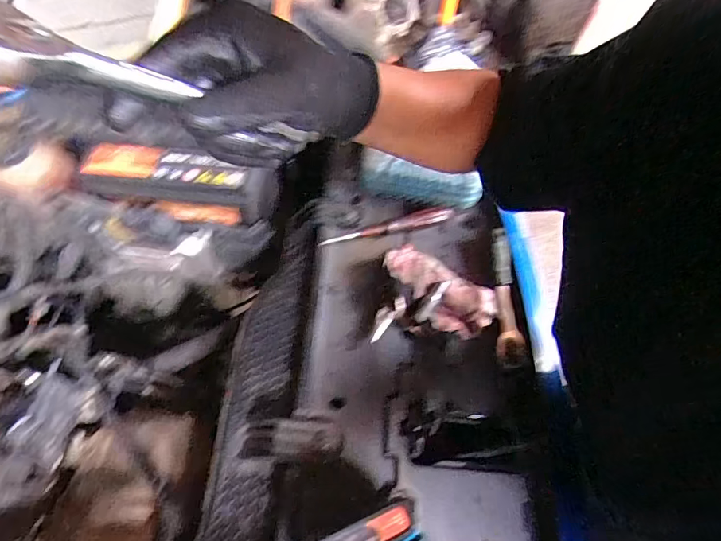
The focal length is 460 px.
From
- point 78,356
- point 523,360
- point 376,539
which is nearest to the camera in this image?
point 376,539

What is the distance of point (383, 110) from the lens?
1.097 ft

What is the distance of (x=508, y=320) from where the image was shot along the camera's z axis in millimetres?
582

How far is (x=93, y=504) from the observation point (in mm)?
555

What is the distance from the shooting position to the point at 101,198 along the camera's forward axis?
625mm

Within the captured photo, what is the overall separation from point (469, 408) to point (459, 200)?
0.294m

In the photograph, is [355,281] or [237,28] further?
[355,281]

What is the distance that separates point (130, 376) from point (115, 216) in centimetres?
23.7

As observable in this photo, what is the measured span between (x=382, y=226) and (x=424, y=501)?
345 mm

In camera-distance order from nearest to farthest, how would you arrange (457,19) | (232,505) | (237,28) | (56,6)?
1. (237,28)
2. (232,505)
3. (56,6)
4. (457,19)

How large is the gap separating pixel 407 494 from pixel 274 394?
18.6cm

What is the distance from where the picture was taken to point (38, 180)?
0.677 m

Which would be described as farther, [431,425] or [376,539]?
[431,425]

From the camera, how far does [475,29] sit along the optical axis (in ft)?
6.811

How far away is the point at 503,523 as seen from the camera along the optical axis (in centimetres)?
48.3

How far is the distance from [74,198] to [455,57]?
598mm

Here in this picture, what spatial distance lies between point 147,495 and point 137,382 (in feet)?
0.621

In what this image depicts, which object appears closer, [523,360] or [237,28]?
[237,28]

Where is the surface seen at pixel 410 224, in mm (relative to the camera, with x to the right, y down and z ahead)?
(71, -65, 654)

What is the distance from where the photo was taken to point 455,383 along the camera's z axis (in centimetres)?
55.3

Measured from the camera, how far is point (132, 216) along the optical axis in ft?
2.131

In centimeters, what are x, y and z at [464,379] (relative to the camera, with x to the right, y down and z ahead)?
(12.5, 13.1, 55.5)

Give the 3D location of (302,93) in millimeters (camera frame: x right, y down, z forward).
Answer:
(-31, -97, 251)
